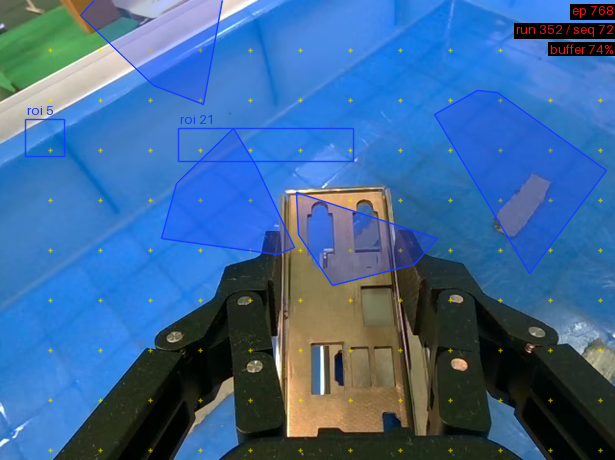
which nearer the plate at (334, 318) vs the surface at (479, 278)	plate at (334, 318)
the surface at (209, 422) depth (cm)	18.9
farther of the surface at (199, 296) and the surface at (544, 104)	surface at (544, 104)
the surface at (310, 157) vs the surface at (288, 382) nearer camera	surface at (288, 382)
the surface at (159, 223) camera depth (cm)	25.9
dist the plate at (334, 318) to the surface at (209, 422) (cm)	8.7
